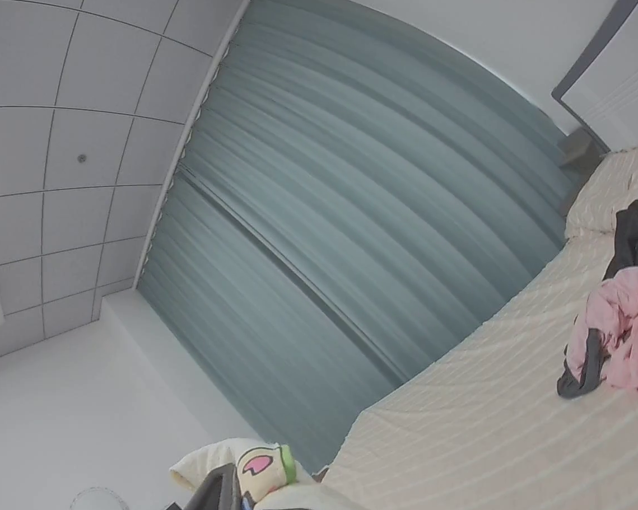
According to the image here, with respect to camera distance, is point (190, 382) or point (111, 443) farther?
point (190, 382)

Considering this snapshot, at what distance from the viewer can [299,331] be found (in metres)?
2.17

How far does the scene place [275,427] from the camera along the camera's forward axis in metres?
2.39

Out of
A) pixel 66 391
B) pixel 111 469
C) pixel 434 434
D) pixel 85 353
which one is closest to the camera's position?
pixel 434 434

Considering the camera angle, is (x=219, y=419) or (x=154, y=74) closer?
(x=154, y=74)

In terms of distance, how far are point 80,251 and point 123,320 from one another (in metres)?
0.94

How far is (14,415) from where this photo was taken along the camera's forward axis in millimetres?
1372

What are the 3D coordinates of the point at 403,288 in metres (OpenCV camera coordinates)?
(0.528, 0.192, 1.838)

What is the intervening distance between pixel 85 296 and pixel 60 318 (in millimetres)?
387

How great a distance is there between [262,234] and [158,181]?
119.1cm

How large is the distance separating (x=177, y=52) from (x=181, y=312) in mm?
2361

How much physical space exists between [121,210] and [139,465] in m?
2.39

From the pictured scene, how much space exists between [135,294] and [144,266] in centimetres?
38.7

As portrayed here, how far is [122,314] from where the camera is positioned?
2632mm

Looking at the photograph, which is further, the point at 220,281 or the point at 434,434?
the point at 220,281

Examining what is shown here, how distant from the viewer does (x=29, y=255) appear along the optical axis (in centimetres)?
158.1

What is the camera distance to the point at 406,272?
1.82m

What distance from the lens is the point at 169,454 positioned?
2.05m

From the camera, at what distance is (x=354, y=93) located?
1.80 metres

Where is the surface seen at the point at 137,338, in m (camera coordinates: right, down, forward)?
(-1.877, 0.829, 2.534)

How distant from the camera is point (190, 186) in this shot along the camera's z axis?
95.73 inches

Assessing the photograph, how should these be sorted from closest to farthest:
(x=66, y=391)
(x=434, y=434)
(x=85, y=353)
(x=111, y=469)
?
(x=434, y=434) < (x=111, y=469) < (x=66, y=391) < (x=85, y=353)

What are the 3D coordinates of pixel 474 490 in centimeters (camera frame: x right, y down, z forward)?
(40.5, 50.7, 52.4)
